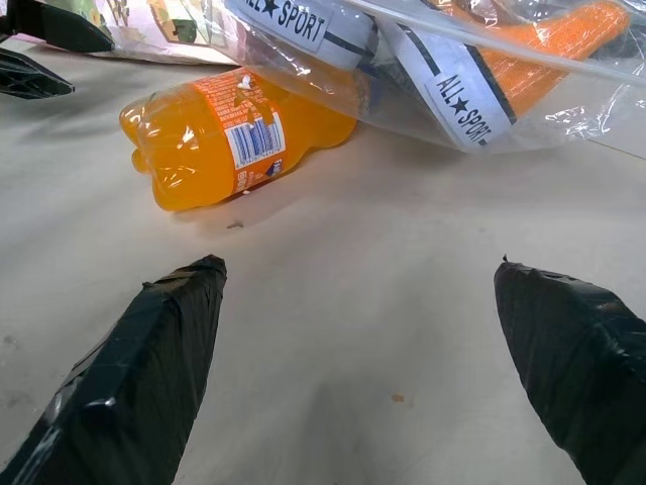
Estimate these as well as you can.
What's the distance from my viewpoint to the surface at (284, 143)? Approx. 20.0 centimetres
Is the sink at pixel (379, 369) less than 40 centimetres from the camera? No sink in this image
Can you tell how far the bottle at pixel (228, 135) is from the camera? Approx. 17.9 centimetres
